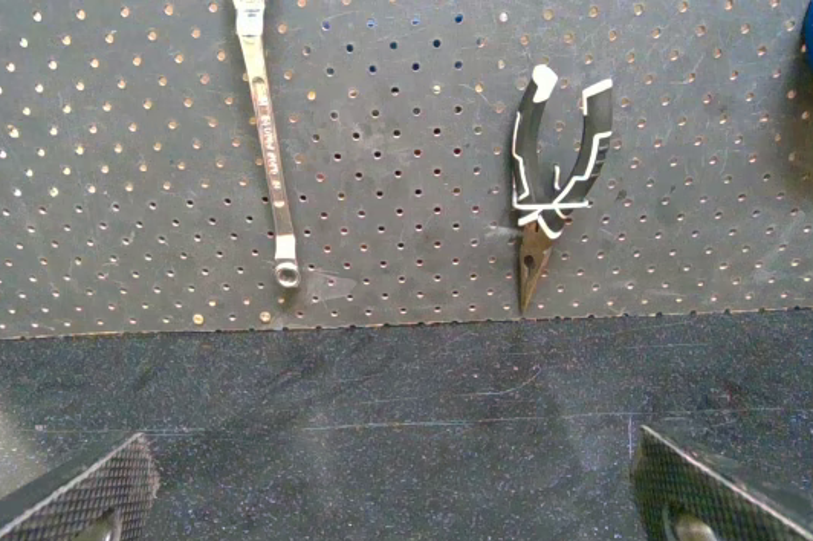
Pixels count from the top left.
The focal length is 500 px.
fingertips—the pliers distance in cm? A rough figure will do. -> 26 centimetres
Left or right of the gripper: the pegboard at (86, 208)? -> Left
Distance the end effector must still advance to draw level with the pegboard in cm? A rough figure will do. -> 24 centimetres
